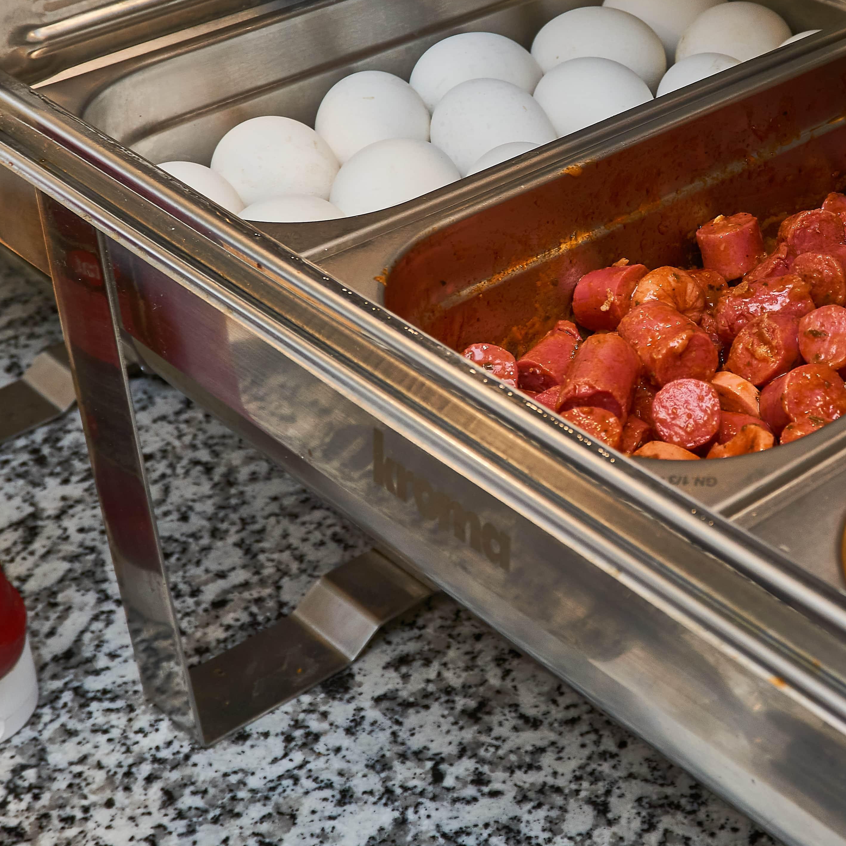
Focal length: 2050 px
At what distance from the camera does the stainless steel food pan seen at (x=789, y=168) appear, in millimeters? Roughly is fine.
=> 723 millimetres
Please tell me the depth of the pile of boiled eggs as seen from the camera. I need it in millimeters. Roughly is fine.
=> 746 millimetres
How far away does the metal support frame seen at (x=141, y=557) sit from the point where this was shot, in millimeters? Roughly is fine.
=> 723 millimetres
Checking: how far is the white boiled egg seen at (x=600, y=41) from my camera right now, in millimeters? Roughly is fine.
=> 792 millimetres
